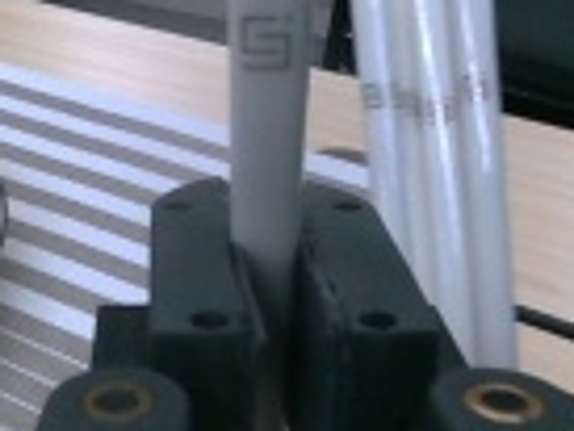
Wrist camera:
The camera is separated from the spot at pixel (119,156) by 443 mm.
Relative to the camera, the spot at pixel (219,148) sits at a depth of 451 mm.
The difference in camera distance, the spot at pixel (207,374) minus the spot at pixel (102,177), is -353 mm.
